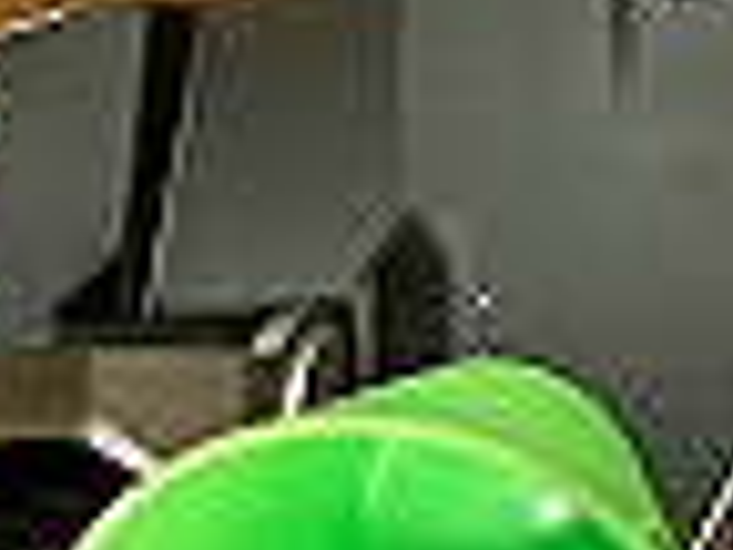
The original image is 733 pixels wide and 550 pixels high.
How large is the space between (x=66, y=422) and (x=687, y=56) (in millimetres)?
328

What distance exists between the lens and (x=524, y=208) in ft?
1.552

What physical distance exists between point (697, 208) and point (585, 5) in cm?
13.3

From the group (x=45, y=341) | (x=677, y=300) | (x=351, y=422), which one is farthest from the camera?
(x=45, y=341)

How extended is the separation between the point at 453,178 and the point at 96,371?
21.1 cm

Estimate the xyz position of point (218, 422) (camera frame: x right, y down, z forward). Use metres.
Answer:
(-0.059, 0.061, 0.401)

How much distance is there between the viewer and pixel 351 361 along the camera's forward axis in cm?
45.9

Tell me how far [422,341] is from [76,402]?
0.175 metres

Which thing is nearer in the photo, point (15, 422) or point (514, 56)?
point (15, 422)

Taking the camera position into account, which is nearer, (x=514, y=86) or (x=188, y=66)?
(x=514, y=86)

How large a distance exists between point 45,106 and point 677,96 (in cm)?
43.5

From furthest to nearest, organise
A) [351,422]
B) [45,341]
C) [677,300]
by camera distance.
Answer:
1. [45,341]
2. [677,300]
3. [351,422]

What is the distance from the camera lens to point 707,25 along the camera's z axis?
447 mm

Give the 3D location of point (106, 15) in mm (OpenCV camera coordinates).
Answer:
(-172, -178, 668)

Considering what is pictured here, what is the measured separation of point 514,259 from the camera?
0.469m

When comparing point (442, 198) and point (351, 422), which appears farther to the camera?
point (442, 198)

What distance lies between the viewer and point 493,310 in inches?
18.39

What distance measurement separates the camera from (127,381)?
14.98 inches

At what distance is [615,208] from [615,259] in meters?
0.027

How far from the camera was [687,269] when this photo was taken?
1.393 ft

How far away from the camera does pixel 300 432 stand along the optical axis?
13.3cm

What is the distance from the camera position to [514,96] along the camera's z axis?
0.491 metres

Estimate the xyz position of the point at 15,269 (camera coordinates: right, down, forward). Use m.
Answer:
(-0.222, -0.004, 0.647)
